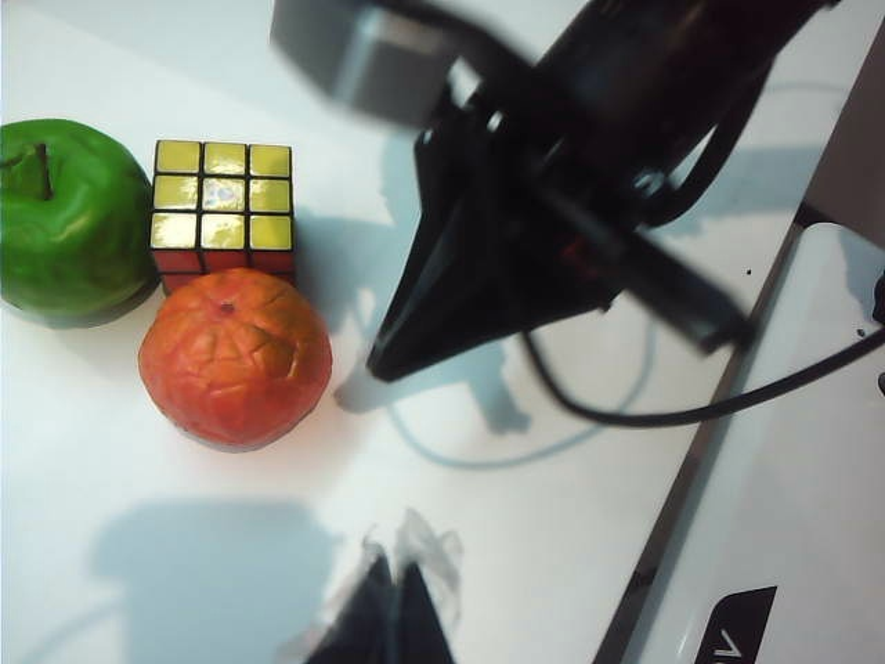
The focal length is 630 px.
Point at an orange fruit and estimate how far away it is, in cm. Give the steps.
Position in the image: (235, 353)
Edges: (172, 293), (299, 421)
Size in pixels = √((299 − 172)² + (421 − 293)²) = 180 px
Physical size ≈ 7.0 cm
Depth = focal length × physical size / size in pixels = 630 × 7.0 / 180 = 24.5 cm
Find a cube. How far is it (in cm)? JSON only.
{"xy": [223, 215], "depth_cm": 26.7}
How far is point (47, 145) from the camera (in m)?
0.248
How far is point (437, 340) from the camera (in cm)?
21.2
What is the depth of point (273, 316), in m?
0.244
